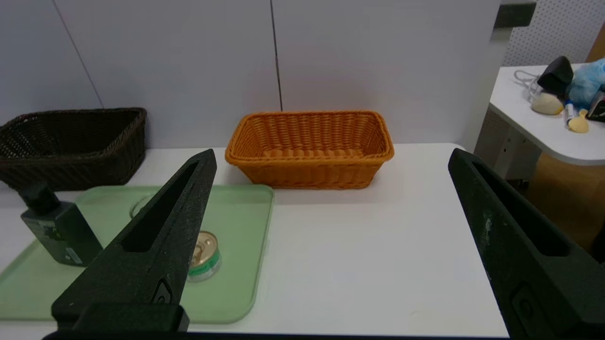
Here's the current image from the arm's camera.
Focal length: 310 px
Out of the spot at x=311, y=54 and the spot at x=251, y=264, closest to the camera is the spot at x=251, y=264.
Looking through the camera, the spot at x=405, y=59 is about 0.60m away.
Along the camera's viewing axis, the spot at x=570, y=134 is 0.70m out.
The distance between the lens and the spot at x=384, y=151 is 0.53m.
